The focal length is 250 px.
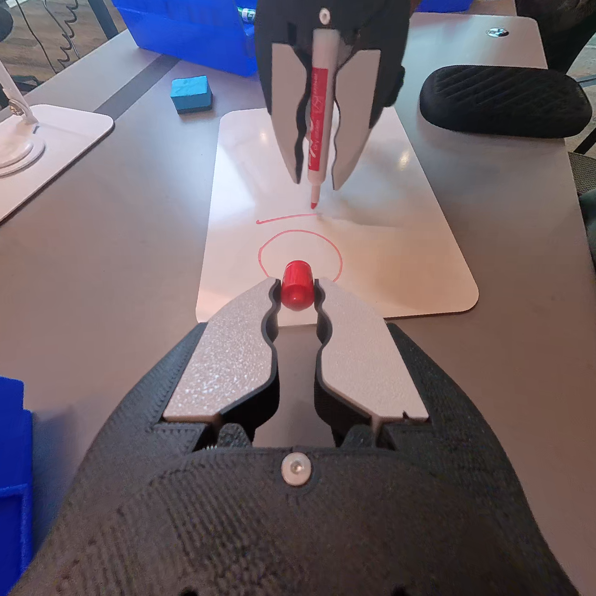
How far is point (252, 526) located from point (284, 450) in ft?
0.044

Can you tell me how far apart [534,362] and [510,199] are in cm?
16.6

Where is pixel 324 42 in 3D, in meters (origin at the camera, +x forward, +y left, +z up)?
(0.157, -0.017, 0.161)

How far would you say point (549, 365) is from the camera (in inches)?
6.89

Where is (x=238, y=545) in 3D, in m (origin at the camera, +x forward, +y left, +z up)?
(0.041, 0.010, -0.040)

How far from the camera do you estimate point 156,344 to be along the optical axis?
0.196m

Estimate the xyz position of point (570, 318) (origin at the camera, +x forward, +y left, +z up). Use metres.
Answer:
(0.190, -0.207, -0.015)

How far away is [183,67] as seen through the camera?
0.417 metres

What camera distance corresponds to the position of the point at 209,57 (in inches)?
15.67

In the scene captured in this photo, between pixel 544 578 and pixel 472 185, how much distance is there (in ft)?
1.007

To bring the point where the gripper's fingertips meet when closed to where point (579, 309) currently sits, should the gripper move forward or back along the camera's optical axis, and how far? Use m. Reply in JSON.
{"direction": "forward", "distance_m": 0.048}

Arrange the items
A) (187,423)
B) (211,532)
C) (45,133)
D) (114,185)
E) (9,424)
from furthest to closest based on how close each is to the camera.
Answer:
1. (45,133)
2. (114,185)
3. (9,424)
4. (187,423)
5. (211,532)

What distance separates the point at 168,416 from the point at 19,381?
17.2 cm

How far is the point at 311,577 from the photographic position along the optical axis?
0.038m

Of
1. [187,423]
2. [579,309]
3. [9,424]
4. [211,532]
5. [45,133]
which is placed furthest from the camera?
[45,133]

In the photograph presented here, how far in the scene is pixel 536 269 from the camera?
210 millimetres

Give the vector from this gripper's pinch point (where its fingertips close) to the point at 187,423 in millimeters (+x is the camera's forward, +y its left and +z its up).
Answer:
(-82, 27, -40)

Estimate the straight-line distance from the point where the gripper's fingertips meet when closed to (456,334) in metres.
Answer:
0.133

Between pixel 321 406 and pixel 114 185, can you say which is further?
pixel 114 185

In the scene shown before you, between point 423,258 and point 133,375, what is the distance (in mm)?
253

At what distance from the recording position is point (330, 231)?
0.239 metres

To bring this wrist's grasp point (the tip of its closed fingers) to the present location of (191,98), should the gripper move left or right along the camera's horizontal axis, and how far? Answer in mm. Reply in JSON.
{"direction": "left", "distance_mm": 143}

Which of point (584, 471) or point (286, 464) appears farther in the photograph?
point (584, 471)

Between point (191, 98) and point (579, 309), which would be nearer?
point (579, 309)

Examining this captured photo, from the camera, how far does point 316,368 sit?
3.01 inches

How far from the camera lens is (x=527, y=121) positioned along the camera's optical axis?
11.06 inches

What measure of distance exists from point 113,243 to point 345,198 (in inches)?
9.30
